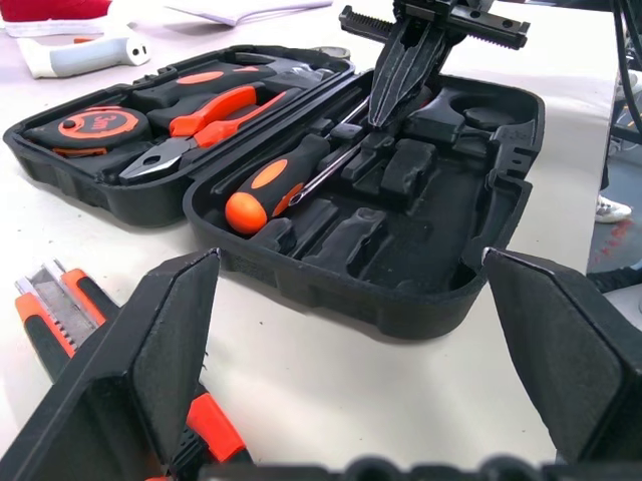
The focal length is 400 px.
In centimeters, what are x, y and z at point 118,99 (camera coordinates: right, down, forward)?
(-14.6, -10.4, 28.4)

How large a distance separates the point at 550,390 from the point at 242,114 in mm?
249

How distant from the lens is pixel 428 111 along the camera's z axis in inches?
10.56

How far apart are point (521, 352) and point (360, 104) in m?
0.234

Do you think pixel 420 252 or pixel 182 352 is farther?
pixel 420 252

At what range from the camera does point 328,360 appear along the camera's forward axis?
14.8 centimetres

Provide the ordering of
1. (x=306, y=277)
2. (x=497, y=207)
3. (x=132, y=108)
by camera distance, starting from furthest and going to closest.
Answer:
(x=132, y=108)
(x=497, y=207)
(x=306, y=277)

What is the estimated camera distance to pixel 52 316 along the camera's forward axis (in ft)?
0.510

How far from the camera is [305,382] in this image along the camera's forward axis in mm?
141

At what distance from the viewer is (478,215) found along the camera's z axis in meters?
0.203

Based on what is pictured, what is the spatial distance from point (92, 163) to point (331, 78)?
18.0 cm

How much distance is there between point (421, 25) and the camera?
241 millimetres

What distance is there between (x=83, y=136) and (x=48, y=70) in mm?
224

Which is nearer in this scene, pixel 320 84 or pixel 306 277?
pixel 306 277

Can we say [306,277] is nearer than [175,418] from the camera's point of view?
No

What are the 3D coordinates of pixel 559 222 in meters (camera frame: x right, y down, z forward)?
(0.131, -0.011, 0.215)

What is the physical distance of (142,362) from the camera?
6.0 cm

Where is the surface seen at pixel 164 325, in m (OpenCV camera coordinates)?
(-0.026, 0.014, 0.067)

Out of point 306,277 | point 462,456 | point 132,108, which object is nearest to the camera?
point 462,456

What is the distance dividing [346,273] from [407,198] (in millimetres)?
71

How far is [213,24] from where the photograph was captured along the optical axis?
0.559 meters

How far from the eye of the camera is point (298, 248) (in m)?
0.178

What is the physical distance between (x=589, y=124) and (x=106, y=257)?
14.00 inches
